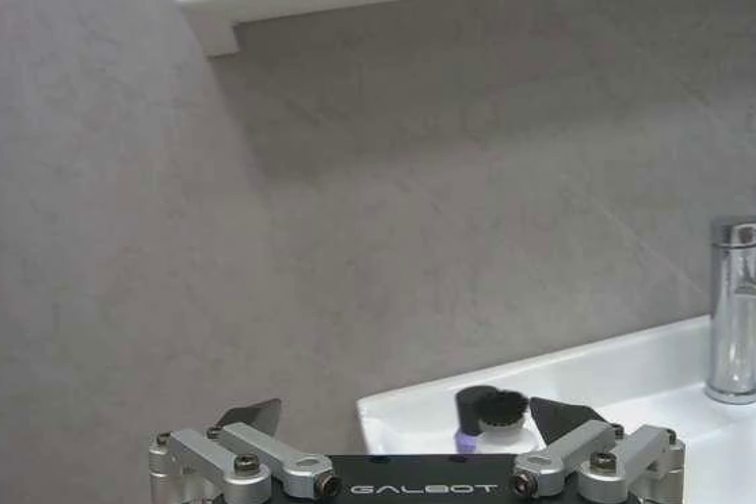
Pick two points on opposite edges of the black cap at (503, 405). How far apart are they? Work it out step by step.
Real size: about 2.0 cm
Edges: (503, 390), (503, 424)
Size in the image = 424 - 390 = 34 px
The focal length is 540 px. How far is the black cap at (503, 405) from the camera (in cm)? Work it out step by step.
Depth = focal length * real size / size in the image = 540 * 2.0 / 34 = 31.8 cm
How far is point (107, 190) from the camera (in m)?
0.502
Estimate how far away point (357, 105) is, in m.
0.524
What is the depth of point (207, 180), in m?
0.514
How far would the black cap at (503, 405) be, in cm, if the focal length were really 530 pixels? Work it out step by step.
Depth = focal length * real size / size in the image = 530 * 2.0 / 34 = 31.2 cm
